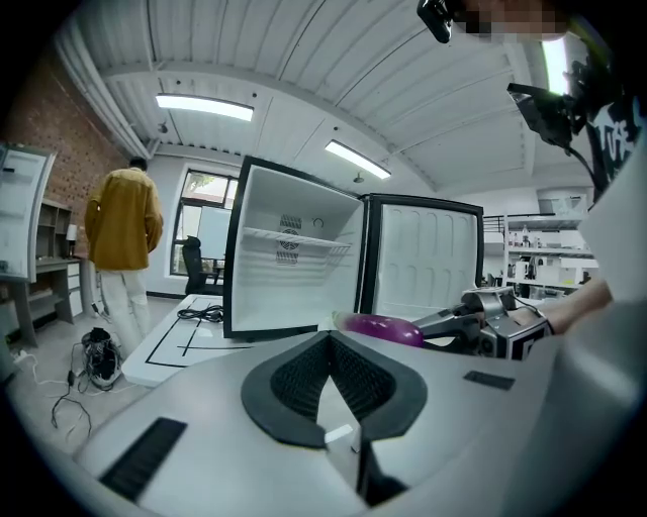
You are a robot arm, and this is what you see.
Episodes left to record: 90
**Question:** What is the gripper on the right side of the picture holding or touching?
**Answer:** It is at the end of a shiny purple eggplant.

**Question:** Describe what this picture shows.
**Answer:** A wide-angle view of a bright workshop-like room shows an open, empty mini fridge on a white table, a purple eggplant by a gripper, and a person in a mustard jacket facing away.

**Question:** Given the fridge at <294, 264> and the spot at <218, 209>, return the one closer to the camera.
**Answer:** the fridge at <294, 264>

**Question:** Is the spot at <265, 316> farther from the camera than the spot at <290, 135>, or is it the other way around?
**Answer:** the spot at <290, 135>

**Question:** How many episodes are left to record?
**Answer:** There are 90 episodes left to record.

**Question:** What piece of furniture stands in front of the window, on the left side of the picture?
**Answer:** It is a black office chair.

